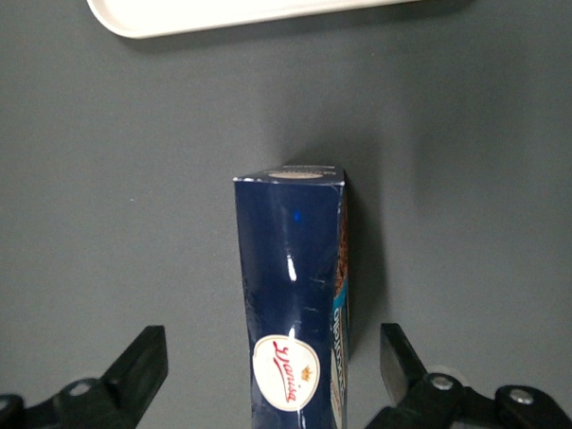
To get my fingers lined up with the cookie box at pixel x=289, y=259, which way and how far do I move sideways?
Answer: 0.9 centimeters right
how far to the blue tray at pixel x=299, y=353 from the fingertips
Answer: I can't find the blue tray in this picture.
